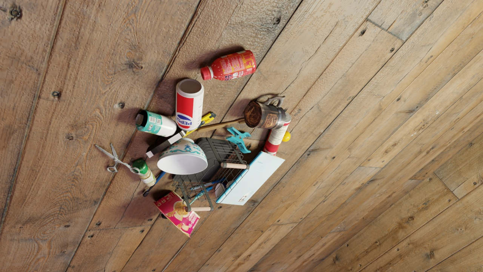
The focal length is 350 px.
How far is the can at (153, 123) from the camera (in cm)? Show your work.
Endpoints: (135, 118), (176, 129)
Real span ≈ 11.2 cm
Span in the image = √((176 - 135)² + (129 - 118)²) = 42 px
Distance = focal length · real span / span in the image = 350 · 11.2 / 42 = 93.3 cm
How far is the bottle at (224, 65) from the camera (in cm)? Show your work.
Endpoints: (200, 75), (255, 60)
Real span ≈ 14.3 cm
Span in the image = √((255 - 200)² + (75 - 60)²) = 57 px
Distance = focal length · real span / span in the image = 350 · 14.3 / 57 = 87.8 cm
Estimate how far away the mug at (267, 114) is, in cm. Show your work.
Endpoints: (243, 113), (286, 113)
Real span ≈ 13.1 cm
Span in the image = 286 - 243 = 43 px
Distance = focal length · real span / span in the image = 350 · 13.1 / 43 = 106.6 cm
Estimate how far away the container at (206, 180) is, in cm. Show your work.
Endpoints: (239, 149), (186, 210)
Real span ≈ 26.9 cm
Span in the image = √((239 - 186)² + (210 - 149)²) = 81 px
Distance = focal length · real span / span in the image = 350 · 26.9 / 81 = 116.2 cm
